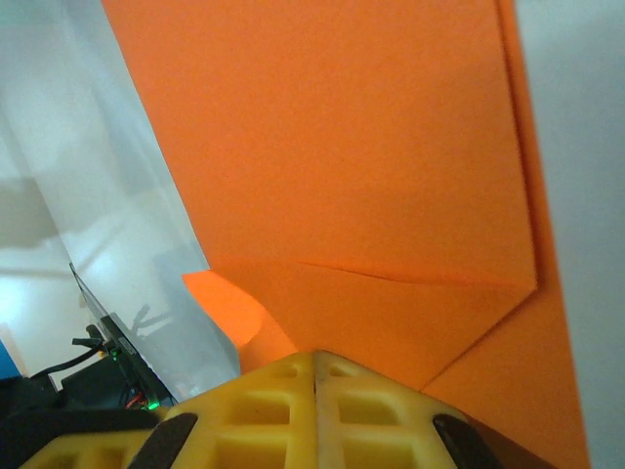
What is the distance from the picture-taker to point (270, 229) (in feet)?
0.29

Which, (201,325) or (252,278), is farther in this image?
(201,325)

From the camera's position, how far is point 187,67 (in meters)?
0.09

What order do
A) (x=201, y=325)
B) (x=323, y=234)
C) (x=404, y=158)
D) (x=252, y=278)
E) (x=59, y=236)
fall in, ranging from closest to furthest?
1. (x=404, y=158)
2. (x=323, y=234)
3. (x=252, y=278)
4. (x=201, y=325)
5. (x=59, y=236)

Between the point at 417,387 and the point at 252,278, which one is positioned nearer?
the point at 417,387

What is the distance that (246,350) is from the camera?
125 mm

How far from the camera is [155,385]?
1.110 feet

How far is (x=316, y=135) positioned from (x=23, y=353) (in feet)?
2.41

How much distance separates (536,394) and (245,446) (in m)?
0.04

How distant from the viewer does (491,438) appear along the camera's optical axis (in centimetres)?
6.1

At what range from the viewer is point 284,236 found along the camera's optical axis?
8.7cm

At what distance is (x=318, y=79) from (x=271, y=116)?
0.052 ft

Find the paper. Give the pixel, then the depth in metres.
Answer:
[342, 147], 0.063 metres

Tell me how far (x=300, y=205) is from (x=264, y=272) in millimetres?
27

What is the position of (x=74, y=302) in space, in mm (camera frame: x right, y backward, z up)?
(-398, -642, -114)

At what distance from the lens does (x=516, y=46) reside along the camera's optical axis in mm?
38

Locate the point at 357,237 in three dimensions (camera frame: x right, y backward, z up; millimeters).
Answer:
(8, -69, -1)

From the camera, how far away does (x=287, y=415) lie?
71 mm
